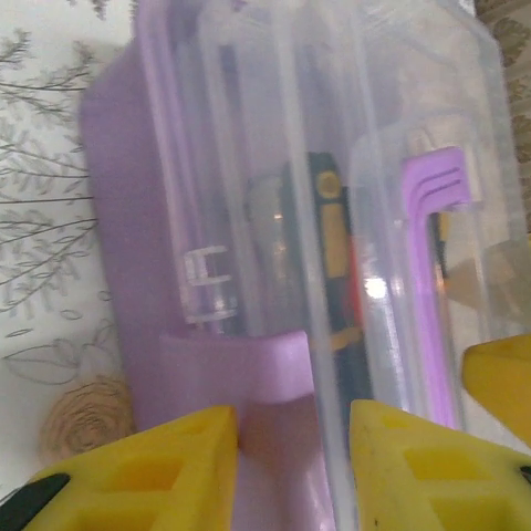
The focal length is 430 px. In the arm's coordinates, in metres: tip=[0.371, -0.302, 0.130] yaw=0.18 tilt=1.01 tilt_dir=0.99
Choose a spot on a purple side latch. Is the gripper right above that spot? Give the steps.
Purple side latch: pixel (250, 365)
Where the gripper would land: (291, 423)
Error right in the image ~ -0.006 m
Error up in the image ~ 0.013 m
Image right, in the arm's axes = (cos(yaw), sin(yaw)) = (cos(0.18), sin(0.18)) = (0.984, 0.179)
Image up, in the arm's axes = (-sin(yaw), cos(yaw)) = (-0.179, 0.984)
Move = error right * image right + error up * image up = -0.006 * (0.984, 0.179) + 0.013 * (-0.179, 0.984) = (-0.008, 0.012) m
Goal = tip + move = (0.371, -0.302) + (-0.008, 0.012) = (0.363, -0.290) m
Distance to move = sqrt((-0.008)**2 + 0.012**2) = 0.014 m
Lined up (within 0.02 m)? 0.014 < 0.02, so yes
